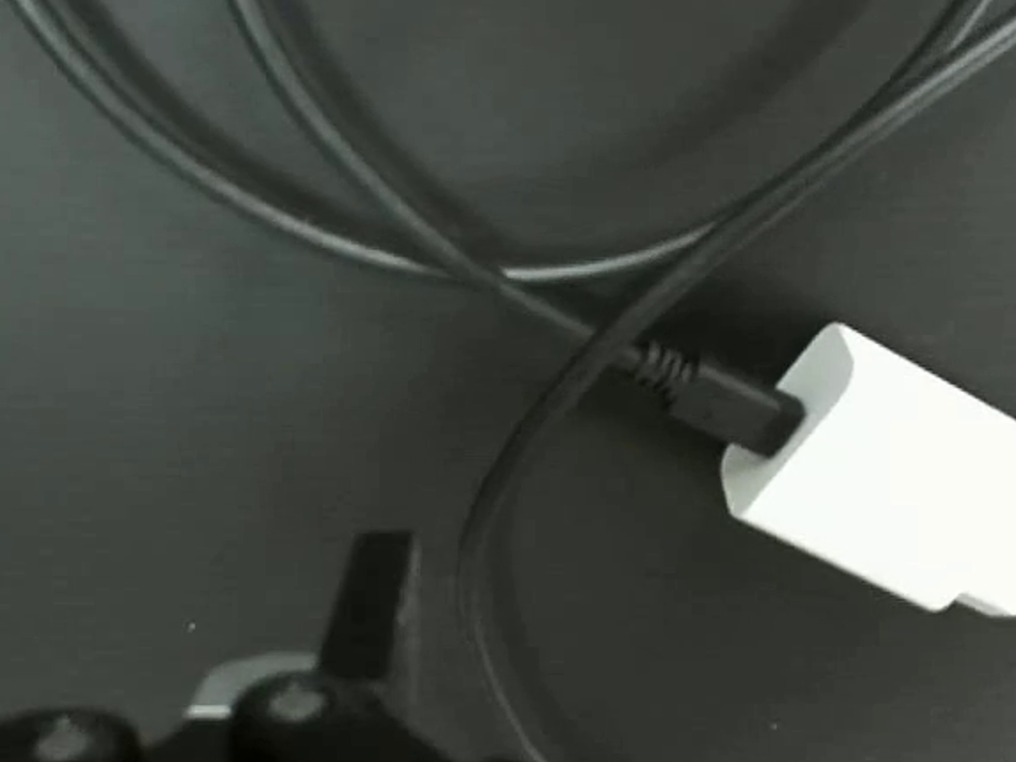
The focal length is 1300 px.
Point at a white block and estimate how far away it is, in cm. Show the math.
Location: (921, 479)
Edge pixels: (881, 588), (985, 403)
Size in pixels = √((985 − 881)² + (588 − 403)²) = 212 px
Real size ≈ 4.1 cm
Distance = focal length × real size / size in pixels = 1300 × 4.1 / 212 = 25.1 cm
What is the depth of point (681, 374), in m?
0.236
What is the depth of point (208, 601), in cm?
27.3
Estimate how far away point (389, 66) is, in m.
0.218
